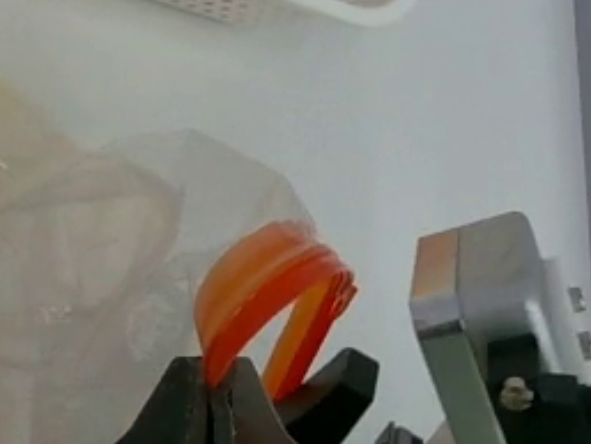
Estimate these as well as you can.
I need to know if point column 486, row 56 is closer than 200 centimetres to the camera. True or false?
True.

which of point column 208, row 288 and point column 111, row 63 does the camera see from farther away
Point column 111, row 63.

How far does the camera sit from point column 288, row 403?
23.7 centimetres.

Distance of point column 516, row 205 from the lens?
70.3 centimetres.

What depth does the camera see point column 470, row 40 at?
68.2 centimetres.

